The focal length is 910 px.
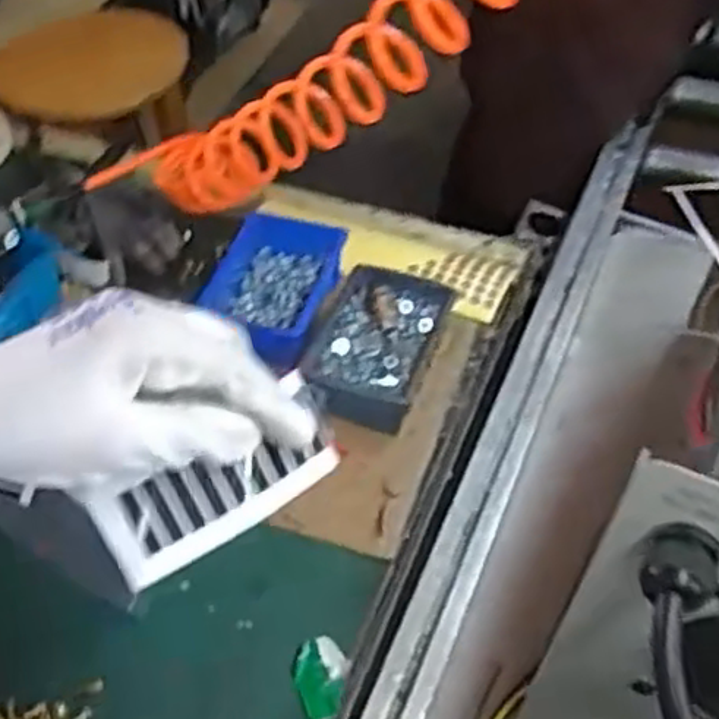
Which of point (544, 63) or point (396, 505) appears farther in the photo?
point (544, 63)

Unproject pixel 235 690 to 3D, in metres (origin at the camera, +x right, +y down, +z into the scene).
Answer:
(-0.085, 0.227, 0.607)

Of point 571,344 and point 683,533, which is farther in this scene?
point 571,344

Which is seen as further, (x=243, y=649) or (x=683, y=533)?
(x=243, y=649)

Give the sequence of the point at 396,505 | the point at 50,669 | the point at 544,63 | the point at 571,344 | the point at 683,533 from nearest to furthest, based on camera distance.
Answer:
1. the point at 683,533
2. the point at 50,669
3. the point at 396,505
4. the point at 571,344
5. the point at 544,63

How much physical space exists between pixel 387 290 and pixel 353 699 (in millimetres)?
351

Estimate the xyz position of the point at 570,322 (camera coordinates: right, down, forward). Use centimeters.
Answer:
(19.2, -3.2, 90.1)

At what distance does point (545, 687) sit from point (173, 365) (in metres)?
0.405

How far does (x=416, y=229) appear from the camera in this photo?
95.1 cm

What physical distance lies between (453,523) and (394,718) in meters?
0.164

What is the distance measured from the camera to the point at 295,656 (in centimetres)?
62.3

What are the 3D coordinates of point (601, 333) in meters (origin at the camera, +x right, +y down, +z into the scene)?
(0.216, -0.022, 0.889)

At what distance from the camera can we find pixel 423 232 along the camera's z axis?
950mm

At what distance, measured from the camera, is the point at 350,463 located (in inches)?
28.78

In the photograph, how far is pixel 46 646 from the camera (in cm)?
61.6

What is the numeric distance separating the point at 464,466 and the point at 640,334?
0.228 m

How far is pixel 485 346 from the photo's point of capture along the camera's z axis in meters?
0.851

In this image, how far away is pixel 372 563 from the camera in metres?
0.682

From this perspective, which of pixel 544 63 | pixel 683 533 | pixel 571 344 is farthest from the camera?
pixel 544 63

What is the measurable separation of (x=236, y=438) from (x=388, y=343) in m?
0.455

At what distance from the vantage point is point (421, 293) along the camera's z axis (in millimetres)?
831

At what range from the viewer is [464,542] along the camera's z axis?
0.725 metres

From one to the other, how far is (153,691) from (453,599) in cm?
23.2
